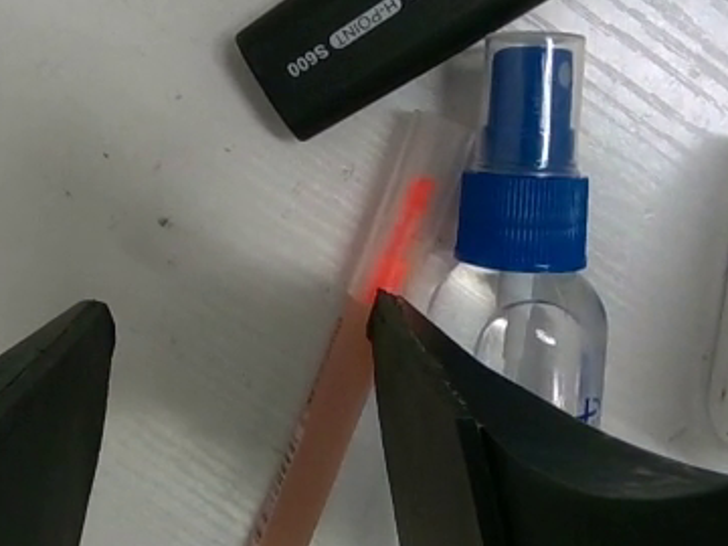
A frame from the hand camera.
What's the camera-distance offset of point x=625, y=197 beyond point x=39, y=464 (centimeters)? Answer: 6.4 cm
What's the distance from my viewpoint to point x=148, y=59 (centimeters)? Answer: 15.0 cm
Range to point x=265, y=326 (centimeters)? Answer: 16.4 cm
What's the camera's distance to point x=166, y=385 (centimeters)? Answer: 16.4 cm
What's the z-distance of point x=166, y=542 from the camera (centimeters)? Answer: 17.2 cm
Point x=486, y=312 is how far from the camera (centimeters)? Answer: 15.8 cm
